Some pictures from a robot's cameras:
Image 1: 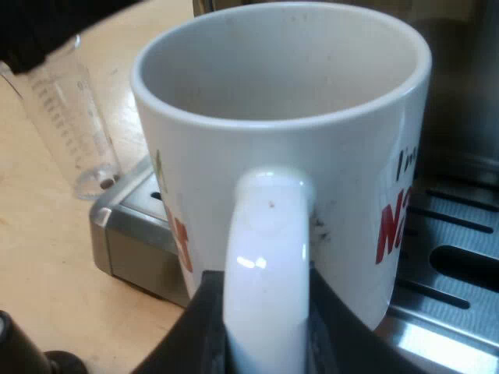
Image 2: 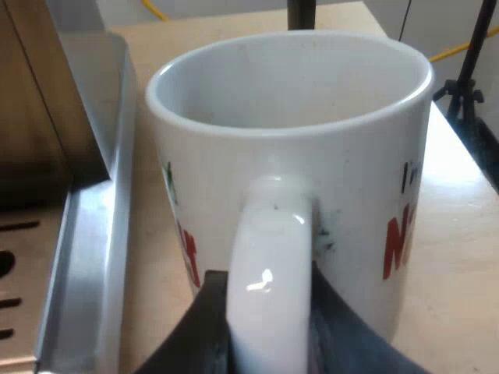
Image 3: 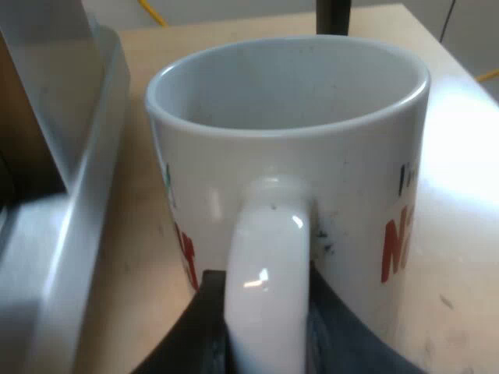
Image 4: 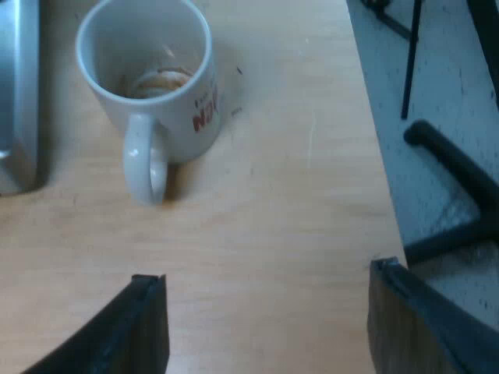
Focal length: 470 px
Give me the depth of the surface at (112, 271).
~13.4 in
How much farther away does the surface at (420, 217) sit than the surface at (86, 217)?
~26.2 in
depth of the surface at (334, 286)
~13.5 in
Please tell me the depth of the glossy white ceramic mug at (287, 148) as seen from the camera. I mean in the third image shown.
~4.5 in
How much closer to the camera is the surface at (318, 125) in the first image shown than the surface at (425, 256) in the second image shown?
8.0 in
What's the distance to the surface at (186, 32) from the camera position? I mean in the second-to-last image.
~18.1 in
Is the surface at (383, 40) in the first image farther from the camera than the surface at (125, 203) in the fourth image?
nope
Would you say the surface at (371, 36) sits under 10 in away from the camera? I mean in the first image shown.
yep
